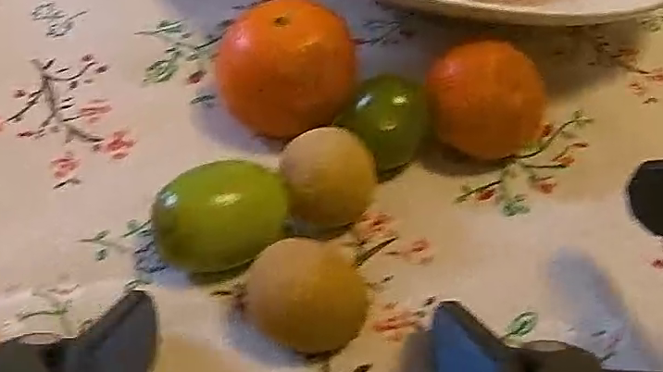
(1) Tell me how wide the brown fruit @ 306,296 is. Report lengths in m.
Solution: 0.029 meters
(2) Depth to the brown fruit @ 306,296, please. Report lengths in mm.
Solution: 149 millimeters
